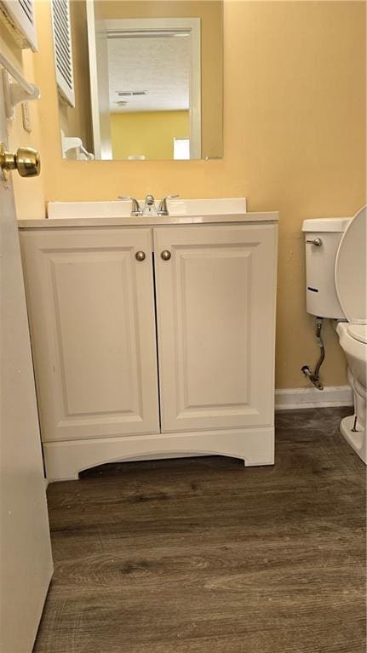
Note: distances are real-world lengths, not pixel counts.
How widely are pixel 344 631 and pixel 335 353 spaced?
116 centimetres

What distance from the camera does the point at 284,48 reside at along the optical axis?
1588mm

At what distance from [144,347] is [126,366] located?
0.08 meters

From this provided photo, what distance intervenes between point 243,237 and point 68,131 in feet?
2.71

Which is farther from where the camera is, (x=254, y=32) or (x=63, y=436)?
(x=254, y=32)

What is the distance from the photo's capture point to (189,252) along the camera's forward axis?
4.10 ft

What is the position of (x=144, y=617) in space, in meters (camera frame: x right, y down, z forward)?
(-0.08, 0.61, 0.89)

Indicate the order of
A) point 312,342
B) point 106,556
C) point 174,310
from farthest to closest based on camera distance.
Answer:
1. point 312,342
2. point 174,310
3. point 106,556

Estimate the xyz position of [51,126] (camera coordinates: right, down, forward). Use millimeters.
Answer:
(-485, -735, 1564)

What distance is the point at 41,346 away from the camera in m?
1.26

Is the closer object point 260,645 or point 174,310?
point 260,645

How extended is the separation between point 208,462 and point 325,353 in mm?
733

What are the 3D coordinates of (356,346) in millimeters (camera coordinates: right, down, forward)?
(540, 61, 1330)

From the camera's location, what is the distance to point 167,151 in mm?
1615

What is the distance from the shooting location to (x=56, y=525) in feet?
3.84

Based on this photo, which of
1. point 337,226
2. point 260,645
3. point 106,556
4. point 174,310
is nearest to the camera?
point 260,645

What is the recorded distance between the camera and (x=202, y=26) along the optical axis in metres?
1.55

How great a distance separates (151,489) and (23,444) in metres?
0.65

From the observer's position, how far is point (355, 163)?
169 cm

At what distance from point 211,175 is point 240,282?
1.95ft

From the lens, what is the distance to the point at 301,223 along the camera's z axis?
1714 mm

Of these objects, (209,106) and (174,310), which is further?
(209,106)

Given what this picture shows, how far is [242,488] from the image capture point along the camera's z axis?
4.33 feet
